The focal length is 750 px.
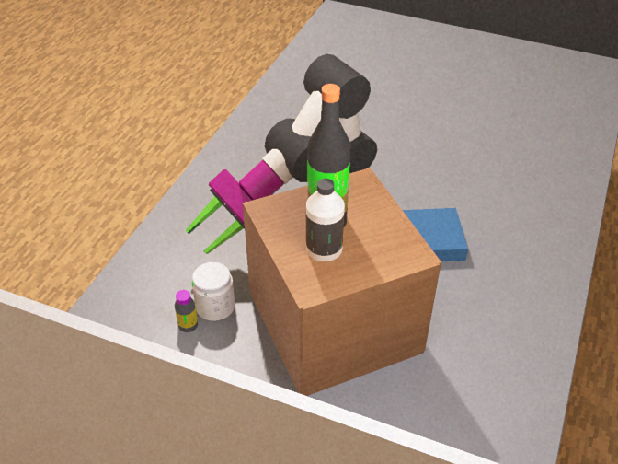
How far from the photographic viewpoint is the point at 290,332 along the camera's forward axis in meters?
1.414

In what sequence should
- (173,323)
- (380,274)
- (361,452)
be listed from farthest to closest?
(173,323)
(380,274)
(361,452)

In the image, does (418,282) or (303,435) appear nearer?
(303,435)

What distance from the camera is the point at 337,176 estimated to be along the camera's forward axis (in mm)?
1330

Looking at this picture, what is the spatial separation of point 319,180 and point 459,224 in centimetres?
59.7

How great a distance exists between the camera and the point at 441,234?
175.5cm

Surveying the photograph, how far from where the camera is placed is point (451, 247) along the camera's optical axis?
172.5cm

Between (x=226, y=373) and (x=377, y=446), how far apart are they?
22.0cm

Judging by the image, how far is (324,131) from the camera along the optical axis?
1.282m

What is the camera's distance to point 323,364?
1.435 m

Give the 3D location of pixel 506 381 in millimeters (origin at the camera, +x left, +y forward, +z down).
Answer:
(-400, 1511, 303)

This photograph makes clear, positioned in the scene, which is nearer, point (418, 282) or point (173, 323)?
point (418, 282)

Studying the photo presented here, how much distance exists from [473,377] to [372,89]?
1041 millimetres

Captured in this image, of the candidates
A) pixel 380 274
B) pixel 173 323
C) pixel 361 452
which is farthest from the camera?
pixel 173 323

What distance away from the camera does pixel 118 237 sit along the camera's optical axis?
9.034 ft

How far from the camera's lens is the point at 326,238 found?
1.335 m

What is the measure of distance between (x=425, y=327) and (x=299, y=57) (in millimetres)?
1184

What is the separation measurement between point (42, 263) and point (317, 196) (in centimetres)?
167.0

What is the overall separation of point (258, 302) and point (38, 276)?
1301 mm

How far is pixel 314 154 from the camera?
4.278 feet

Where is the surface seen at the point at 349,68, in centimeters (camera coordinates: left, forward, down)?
(-8.8, 160.4, -35.0)

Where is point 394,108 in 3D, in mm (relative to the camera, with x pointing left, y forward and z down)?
(-251, 2185, -362)
